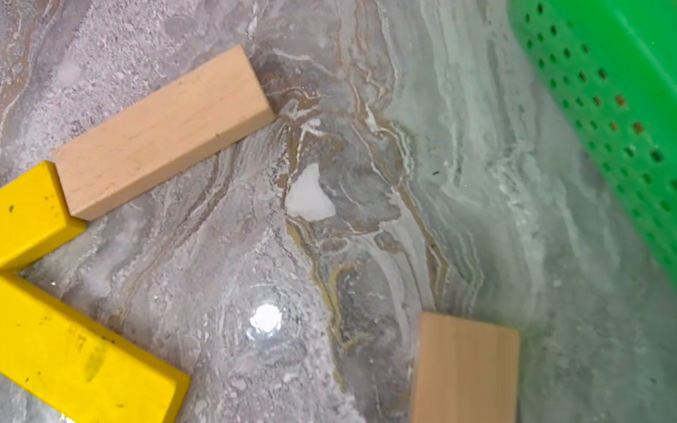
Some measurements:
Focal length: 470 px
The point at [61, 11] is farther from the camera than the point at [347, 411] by 1.2 in.
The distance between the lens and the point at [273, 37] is 7.7 in.
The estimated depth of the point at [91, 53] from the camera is 7.7 in.
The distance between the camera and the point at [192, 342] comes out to 6.9 in.
